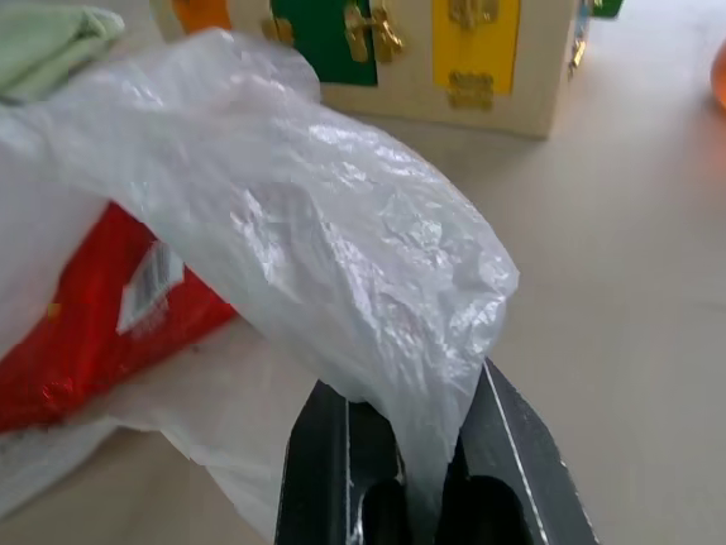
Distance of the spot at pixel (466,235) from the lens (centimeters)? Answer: Maybe 8cm.
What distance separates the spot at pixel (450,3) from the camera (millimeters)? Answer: It's roughly 260mm from the lens.
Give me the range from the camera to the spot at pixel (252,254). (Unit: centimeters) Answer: Estimated at 7cm.
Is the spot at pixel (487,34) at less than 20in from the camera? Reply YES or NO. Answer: YES
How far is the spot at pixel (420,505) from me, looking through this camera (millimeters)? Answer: Maybe 62mm.
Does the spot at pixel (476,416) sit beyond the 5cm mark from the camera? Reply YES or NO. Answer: YES
